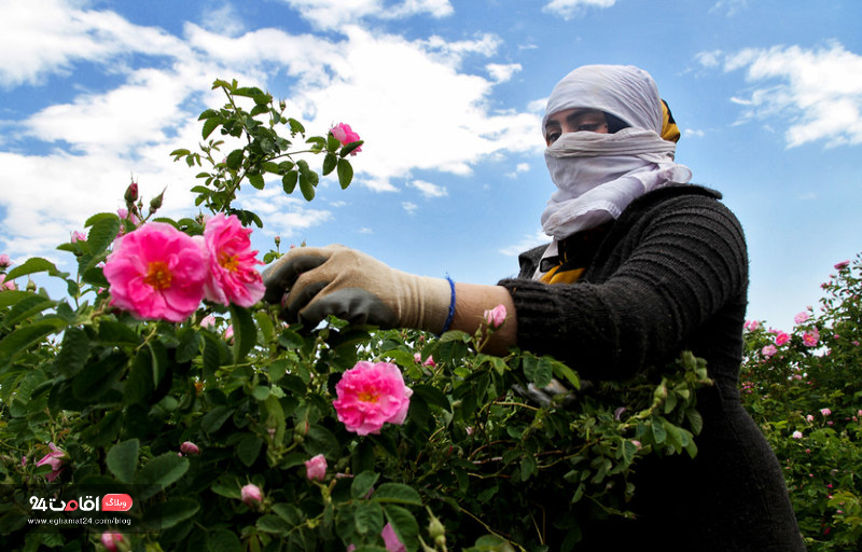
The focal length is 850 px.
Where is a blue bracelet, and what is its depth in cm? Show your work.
Position in the image: (450, 307)
Endpoints: (445, 332), (448, 275)
Apparent size = sqrt((448 - 445)^2 + (332 - 275)^2) = 57 px
Physical size ≈ 6.4 cm
Distance from the camera = focal length * physical size / apparent size = 850 * 6.4 / 57 = 95.4 cm
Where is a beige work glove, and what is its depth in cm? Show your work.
Position in the image: (353, 290)
Endpoints: (263, 275), (453, 305)
Apparent size = sqrt((453 - 263)^2 + (305 - 275)^2) = 192 px
Physical size ≈ 20.5 cm
Distance from the camera = focal length * physical size / apparent size = 850 * 20.5 / 192 = 90.8 cm
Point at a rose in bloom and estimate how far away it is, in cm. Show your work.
Position in the image: (156, 273)
Endpoints: (111, 253), (203, 294)
Apparent size = sqrt((203 - 111)^2 + (294 - 253)^2) = 101 px
Physical size ≈ 8.5 cm
Distance from the camera = focal length * physical size / apparent size = 850 * 8.5 / 101 = 71.5 cm
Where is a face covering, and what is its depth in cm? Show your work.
Position in the image: (606, 156)
Endpoints: (554, 253), (636, 68)
Apparent size = sqrt((636 - 554)^2 + (253 - 68)^2) = 202 px
Physical size ≈ 31.7 cm
Distance from the camera = focal length * physical size / apparent size = 850 * 31.7 / 202 = 133.4 cm
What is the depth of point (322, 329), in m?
0.851
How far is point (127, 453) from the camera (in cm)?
72.6
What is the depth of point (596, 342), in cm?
93.0
